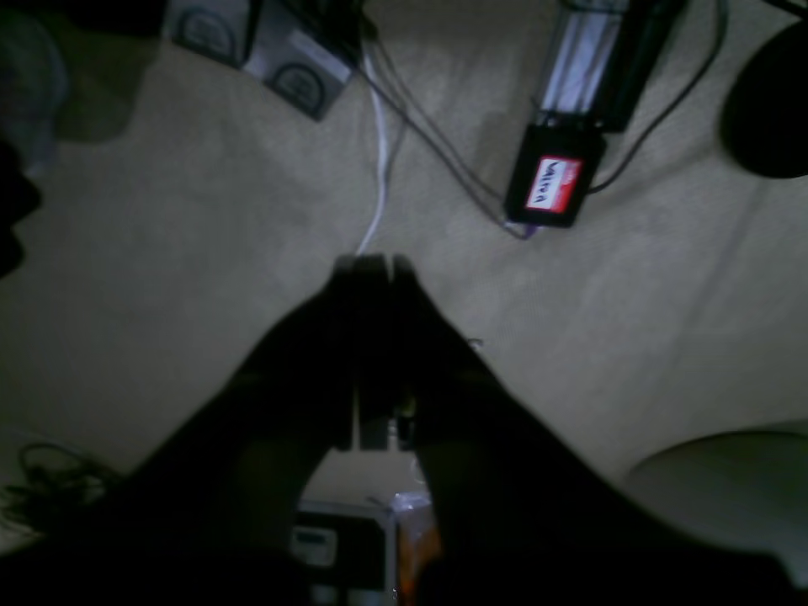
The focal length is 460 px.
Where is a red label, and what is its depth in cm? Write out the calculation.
Position in the image: (556, 183)
Endpoints: (543, 211), (563, 156)
Apparent size = sqrt((563 - 543)^2 + (211 - 156)^2) = 59 px
True size: about 7.1 cm
Depth = focal length * true size / apparent size = 460 * 7.1 / 59 = 55.4 cm
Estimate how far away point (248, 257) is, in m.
0.704
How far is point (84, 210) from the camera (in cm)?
67.4
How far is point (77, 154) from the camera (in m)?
0.619
